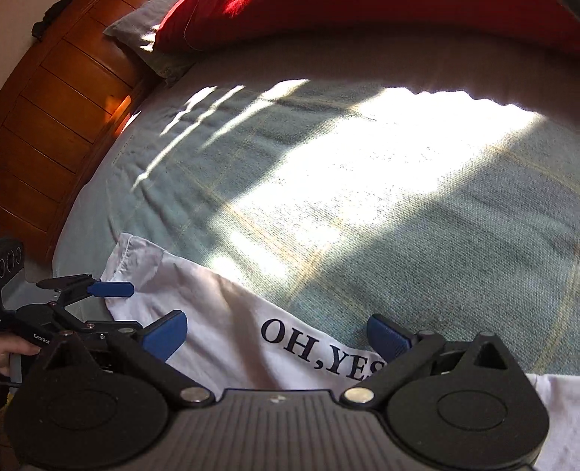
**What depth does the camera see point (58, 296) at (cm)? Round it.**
Roughly 21 centimeters from the viewpoint.

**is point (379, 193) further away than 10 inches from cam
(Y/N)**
N

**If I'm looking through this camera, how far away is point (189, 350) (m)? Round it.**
The camera is 0.21 meters from point (189, 350).

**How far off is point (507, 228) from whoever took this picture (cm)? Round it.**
That's 13 centimeters.

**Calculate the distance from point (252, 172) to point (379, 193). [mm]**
That's roughly 135 millimeters.

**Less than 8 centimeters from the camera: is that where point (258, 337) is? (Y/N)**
N

